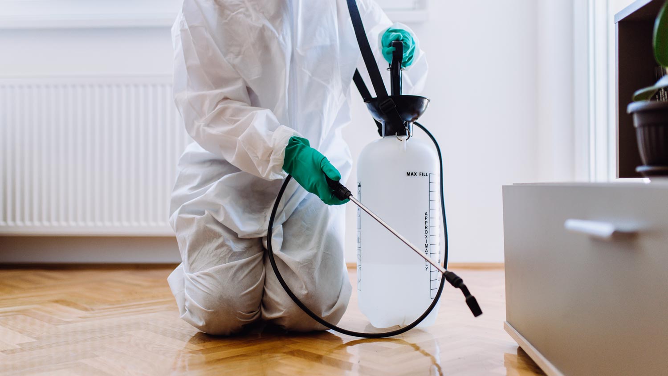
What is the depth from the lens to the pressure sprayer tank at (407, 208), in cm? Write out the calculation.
Edge pixels: (393, 136), (396, 326)
Actual size across the line of sight ≈ 38.5 cm
Apparent size = √((396 - 393)² + (326 - 136)²) = 190 px
Focal length ≈ 480 px
Depth = focal length · actual size / apparent size = 480 · 38.5 / 190 = 97.3 cm
